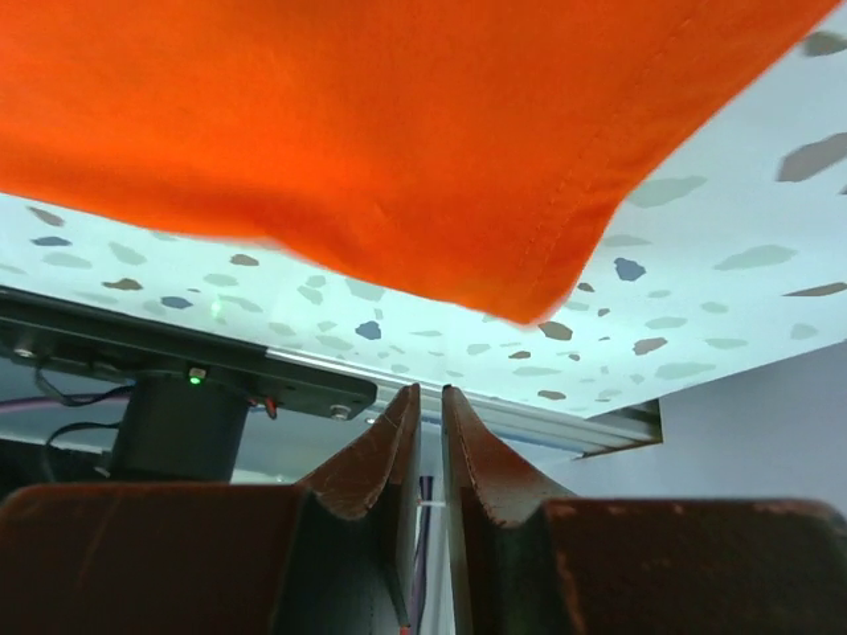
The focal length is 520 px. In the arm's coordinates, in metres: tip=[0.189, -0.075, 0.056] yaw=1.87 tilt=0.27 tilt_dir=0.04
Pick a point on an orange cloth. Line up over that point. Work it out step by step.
Orange cloth: pixel (437, 148)
Where the gripper would land: (440, 250)
Offset right in the image ≈ -0.001 m
Offset up in the image ≈ 0.043 m
Image right, in the arm's axes = (cos(yaw), sin(yaw)) = (cos(1.87), sin(1.87)) = (-0.295, 0.956)
Image up, in the arm's axes = (-sin(yaw), cos(yaw)) = (-0.956, -0.295)
Move = offset right · image right + offset up · image up = -0.001 · (-0.295, 0.956) + 0.043 · (-0.956, -0.295) = (-0.041, -0.014) m
Goal = tip + move = (0.189, -0.075) + (-0.041, -0.014) = (0.148, -0.089) m
Distance to move = √((-0.041)² + (-0.014)²) = 0.043 m
Lined up before moving (within 0.02 m)? 0.043 ≥ 0.02, so no
